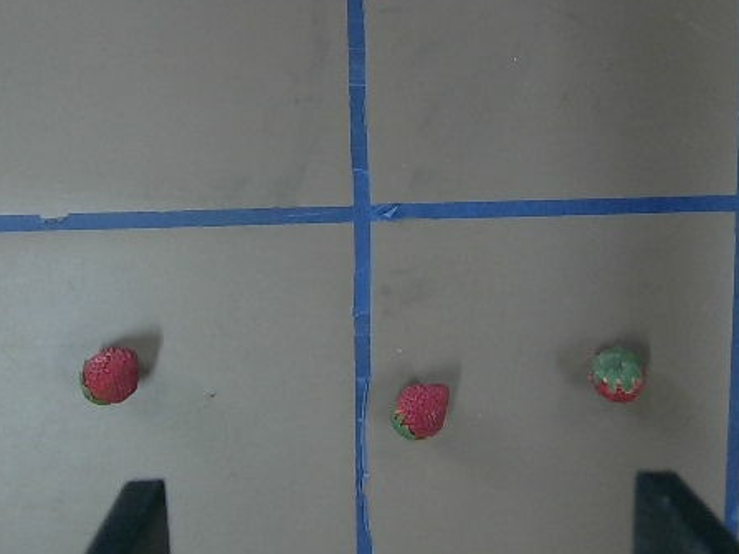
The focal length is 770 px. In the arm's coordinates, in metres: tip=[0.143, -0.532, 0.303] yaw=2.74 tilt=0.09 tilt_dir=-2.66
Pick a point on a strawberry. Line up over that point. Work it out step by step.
Strawberry: pixel (419, 417)
Where the gripper would land: (335, 295)
Gap right in the image ≈ 0.046 m
Gap up in the image ≈ -0.070 m
Image right, in the arm's axes = (cos(yaw), sin(yaw)) = (cos(2.74), sin(2.74)) = (-0.920, 0.391)
Image up, in the arm's axes = (-sin(yaw), cos(yaw)) = (-0.391, -0.920)
Move = gap right × image right + gap up × image up = 0.046 × (-0.920, 0.391) + (-0.070) × (-0.391, -0.920) = (-0.015, 0.082) m
Goal = tip + move = (0.143, -0.532) + (-0.015, 0.082) = (0.128, -0.450) m
Length of the move = √((-0.015)² + 0.082²) = 0.083 m
Lined up before the move (within 0.02 m)? 0.083 ≥ 0.02, so no
